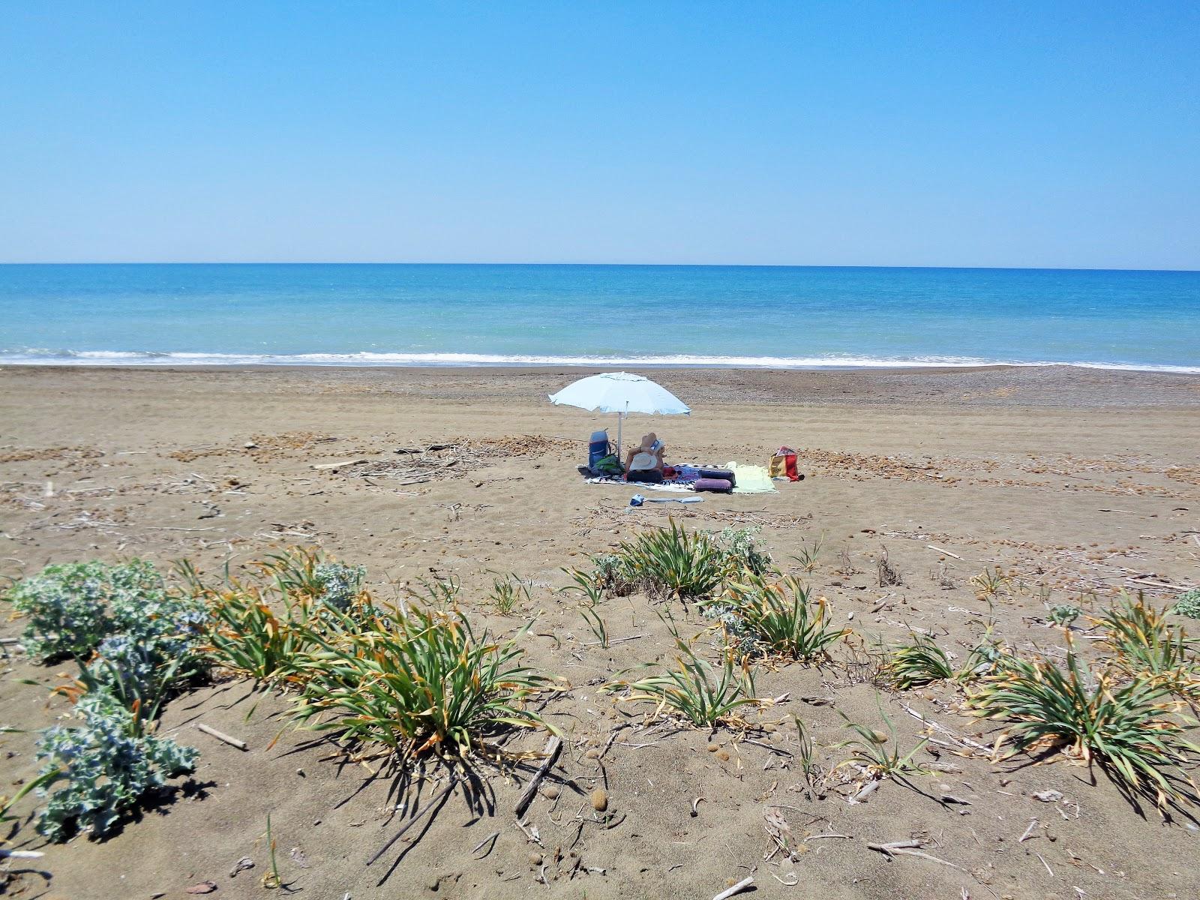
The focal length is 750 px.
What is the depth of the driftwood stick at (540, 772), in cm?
297.7
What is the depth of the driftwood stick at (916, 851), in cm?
263.1
